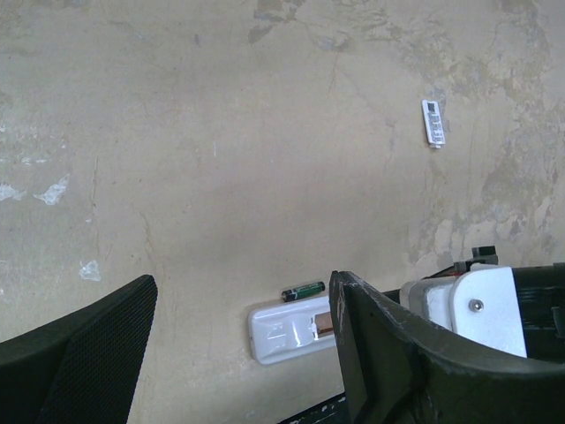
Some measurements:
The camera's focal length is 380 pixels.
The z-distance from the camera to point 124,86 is 13.0in.
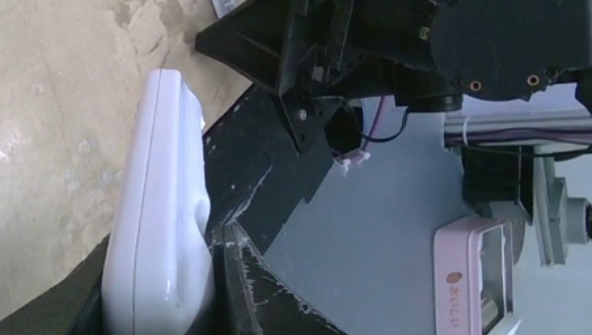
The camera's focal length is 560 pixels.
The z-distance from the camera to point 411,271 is 29.3in.
